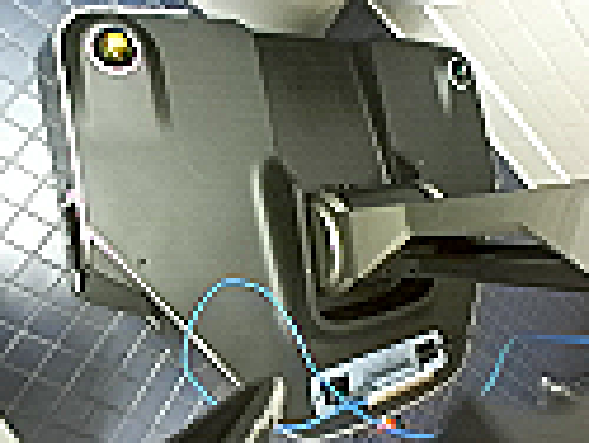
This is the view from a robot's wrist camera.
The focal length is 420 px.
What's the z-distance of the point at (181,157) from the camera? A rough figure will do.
about 50 cm
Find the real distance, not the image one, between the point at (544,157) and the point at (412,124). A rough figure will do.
about 74 cm
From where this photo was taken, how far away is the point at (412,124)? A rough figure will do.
about 66 cm
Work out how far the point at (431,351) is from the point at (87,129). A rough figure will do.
about 52 cm
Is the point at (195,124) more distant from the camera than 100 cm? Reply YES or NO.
NO
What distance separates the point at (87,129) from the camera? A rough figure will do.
about 46 cm
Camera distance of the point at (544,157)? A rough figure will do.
about 116 cm
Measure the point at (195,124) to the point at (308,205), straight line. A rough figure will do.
about 16 cm
